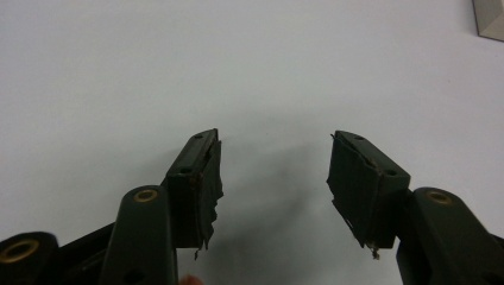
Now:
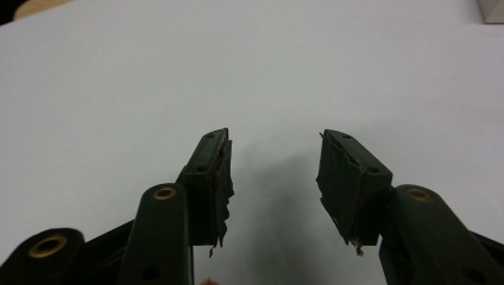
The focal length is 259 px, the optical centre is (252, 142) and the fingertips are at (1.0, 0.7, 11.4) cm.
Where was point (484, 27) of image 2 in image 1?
[478, 40]
